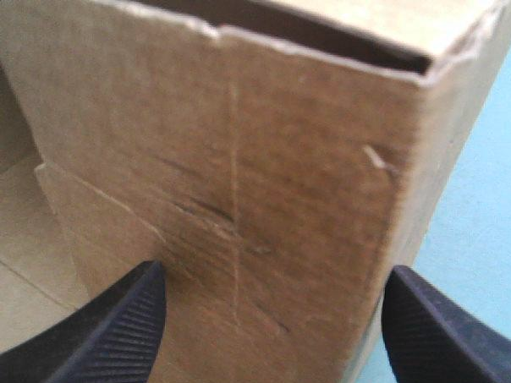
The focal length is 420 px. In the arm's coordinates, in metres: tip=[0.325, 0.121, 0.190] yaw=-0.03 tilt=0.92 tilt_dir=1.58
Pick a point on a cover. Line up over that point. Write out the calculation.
Cover: pixel (296, 186)
Where the gripper would land: (274, 293)
Offset right in the image ≈ 0.006 m
Offset up in the image ≈ 0.005 m
Image right, in the arm's axes = (cos(yaw), sin(yaw)) = (cos(-0.03), sin(-0.03)) = (1.000, -0.030)
Image up, in the arm's axes = (-sin(yaw), cos(yaw)) = (0.030, 1.000)
Move = offset right · image right + offset up · image up = 0.006 · (1.000, -0.030) + 0.005 · (0.030, 1.000) = (0.006, 0.005) m
Goal = tip + move = (0.325, 0.121) + (0.006, 0.005) = (0.331, 0.126) m
Distance to move = √(0.006² + 0.005²) = 0.008 m
Lined up already (within 0.02 m)? 0.008 < 0.02, so yes
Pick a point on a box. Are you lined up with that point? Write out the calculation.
Box: pixel (254, 152)
Where the gripper would land: (274, 293)
Offset right in the image ≈ -0.002 m
Offset up in the image ≈ 0.011 m
Image right, in the arm's axes = (cos(yaw), sin(yaw)) = (cos(-0.03), sin(-0.03)) = (1.000, -0.030)
Image up, in the arm's axes = (-sin(yaw), cos(yaw)) = (0.030, 1.000)
Move = offset right · image right + offset up · image up = -0.002 · (1.000, -0.030) + 0.011 · (0.030, 1.000) = (-0.002, 0.011) m
Goal = tip + move = (0.325, 0.121) + (-0.002, 0.011) = (0.323, 0.132) m
Distance to move = √((-0.002)² + 0.011²) = 0.011 m
Lined up (within 0.02 m)? 0.011 < 0.02, so yes
